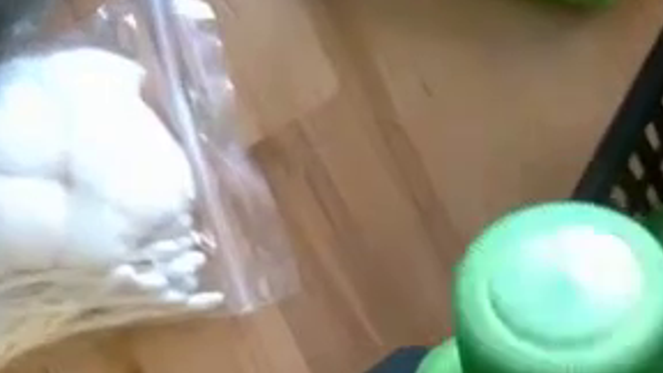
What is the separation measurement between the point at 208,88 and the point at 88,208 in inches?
1.83

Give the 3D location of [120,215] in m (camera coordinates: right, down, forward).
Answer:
(-0.051, 0.008, 0.203)

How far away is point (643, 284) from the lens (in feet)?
0.22

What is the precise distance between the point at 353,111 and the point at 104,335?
0.09 metres

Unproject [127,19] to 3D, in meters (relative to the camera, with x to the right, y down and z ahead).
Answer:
(-0.057, -0.048, 0.239)

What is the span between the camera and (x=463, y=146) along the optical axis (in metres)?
0.19

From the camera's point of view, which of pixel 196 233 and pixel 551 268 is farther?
pixel 196 233

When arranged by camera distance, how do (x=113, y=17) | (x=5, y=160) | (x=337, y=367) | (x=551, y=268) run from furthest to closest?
(x=113, y=17) > (x=5, y=160) > (x=337, y=367) > (x=551, y=268)

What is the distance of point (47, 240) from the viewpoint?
0.21 metres

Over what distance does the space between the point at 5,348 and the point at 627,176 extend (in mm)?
170

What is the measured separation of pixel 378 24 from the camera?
0.684 feet

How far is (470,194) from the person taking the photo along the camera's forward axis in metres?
0.19

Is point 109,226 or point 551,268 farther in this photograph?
point 109,226

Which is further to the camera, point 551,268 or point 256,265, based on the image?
point 256,265

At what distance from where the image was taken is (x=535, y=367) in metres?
0.07

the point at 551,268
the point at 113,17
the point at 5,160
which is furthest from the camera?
the point at 113,17

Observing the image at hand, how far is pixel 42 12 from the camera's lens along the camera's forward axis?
25.1 cm

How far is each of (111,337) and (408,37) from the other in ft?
0.38

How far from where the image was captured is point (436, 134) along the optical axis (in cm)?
19.5

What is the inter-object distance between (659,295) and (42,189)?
177 millimetres

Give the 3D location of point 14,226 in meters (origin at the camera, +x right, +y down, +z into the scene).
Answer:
(-0.078, 0.011, 0.211)

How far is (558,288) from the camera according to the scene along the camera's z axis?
0.223 feet
